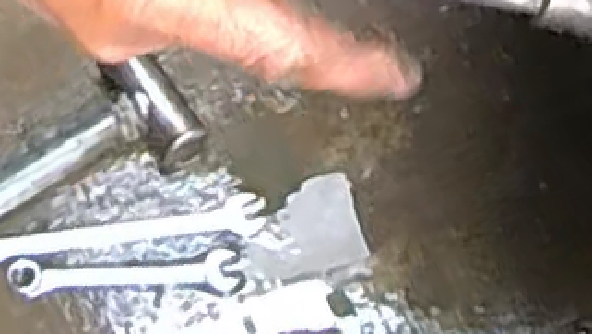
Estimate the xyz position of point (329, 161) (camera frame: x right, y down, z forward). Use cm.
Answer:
(2.2, -0.4, 75.8)

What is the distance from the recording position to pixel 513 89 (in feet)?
2.569

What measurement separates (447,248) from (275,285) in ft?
0.380

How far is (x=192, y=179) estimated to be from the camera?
0.749 meters

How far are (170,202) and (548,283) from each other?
251mm

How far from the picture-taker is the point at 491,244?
750mm

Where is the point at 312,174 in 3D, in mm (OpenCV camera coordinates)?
(11, 5, 757)

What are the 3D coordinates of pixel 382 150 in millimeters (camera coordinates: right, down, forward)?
(58, -12, 764)

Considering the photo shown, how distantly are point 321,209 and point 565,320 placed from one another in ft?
0.556

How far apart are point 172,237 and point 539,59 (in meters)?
0.286

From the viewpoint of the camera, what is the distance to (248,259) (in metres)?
0.732

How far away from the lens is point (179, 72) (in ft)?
2.512

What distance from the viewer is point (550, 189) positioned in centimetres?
76.7

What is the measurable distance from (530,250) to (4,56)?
1.244ft

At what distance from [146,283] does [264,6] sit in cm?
43.0

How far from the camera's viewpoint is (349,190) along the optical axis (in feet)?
2.472

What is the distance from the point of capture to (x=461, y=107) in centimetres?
77.6

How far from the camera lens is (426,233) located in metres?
0.749
